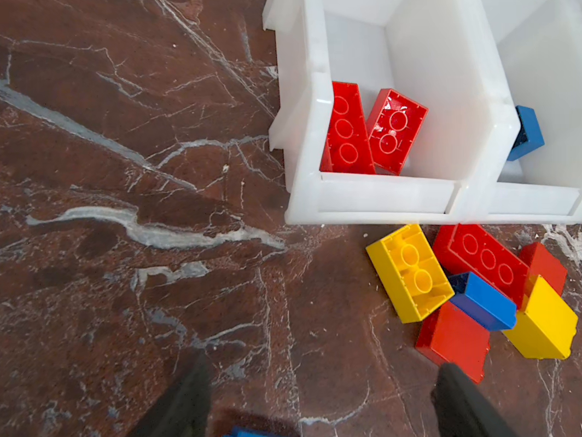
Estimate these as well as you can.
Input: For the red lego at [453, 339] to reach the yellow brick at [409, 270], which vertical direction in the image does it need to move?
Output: up
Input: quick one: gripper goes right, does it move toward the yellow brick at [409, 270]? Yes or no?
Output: Yes.
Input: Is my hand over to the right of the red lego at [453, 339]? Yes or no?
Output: No.
